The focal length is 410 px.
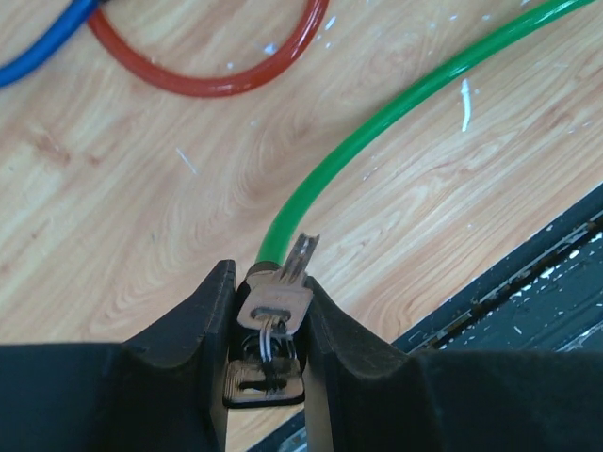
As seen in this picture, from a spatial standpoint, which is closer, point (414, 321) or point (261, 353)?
point (261, 353)

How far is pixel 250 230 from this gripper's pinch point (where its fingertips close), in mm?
154

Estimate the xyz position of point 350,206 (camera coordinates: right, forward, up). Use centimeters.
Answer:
(3.4, 29.8, 1.4)

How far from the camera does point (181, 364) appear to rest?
64 mm

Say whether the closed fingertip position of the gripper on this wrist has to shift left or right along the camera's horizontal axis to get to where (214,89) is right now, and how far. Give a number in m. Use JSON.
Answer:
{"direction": "left", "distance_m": 0.047}

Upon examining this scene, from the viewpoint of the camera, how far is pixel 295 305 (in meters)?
0.12

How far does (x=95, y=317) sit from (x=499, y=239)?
316 mm

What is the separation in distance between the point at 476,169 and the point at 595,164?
0.09m

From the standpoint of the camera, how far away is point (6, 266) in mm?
294

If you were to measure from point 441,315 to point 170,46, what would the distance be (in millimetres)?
281

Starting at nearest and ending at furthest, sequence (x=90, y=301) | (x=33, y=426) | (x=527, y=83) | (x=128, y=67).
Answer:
(x=33, y=426)
(x=128, y=67)
(x=527, y=83)
(x=90, y=301)

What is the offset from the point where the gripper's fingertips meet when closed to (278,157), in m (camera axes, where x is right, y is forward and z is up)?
(-0.006, 0.137, 0.068)

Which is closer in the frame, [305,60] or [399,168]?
[305,60]

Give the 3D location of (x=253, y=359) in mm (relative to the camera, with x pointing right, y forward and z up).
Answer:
(-14, 115, -38)

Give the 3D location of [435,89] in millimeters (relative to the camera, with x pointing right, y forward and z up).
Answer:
(88, 273, 89)

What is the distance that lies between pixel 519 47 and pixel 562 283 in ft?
0.59

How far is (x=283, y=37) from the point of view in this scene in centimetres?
26.5

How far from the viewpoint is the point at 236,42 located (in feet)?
0.87

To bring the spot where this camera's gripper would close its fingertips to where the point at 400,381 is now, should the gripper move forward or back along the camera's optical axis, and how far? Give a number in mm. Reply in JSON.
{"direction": "back", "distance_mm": 105}

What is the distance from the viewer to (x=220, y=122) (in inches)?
10.90

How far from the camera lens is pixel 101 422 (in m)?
0.04

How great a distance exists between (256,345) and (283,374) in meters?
0.01

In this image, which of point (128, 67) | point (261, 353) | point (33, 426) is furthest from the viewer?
point (128, 67)

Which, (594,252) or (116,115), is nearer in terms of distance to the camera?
(116,115)

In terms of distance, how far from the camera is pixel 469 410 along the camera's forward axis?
0.03 meters

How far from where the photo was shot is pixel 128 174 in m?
0.28

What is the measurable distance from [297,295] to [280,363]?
20 millimetres
